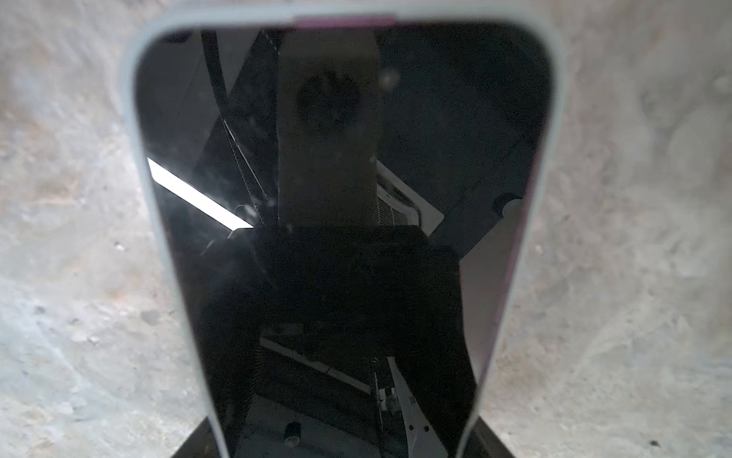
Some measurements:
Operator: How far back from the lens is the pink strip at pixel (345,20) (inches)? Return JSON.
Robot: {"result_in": 2.3}
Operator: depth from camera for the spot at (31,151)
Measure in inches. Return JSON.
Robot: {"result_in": 2.3}
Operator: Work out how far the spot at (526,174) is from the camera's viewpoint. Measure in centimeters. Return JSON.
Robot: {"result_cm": 7.4}
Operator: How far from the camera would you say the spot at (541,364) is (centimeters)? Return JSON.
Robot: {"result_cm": 9.3}
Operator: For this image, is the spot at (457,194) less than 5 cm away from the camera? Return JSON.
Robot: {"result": false}
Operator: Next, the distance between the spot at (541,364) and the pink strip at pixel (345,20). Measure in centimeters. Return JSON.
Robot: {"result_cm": 10.0}
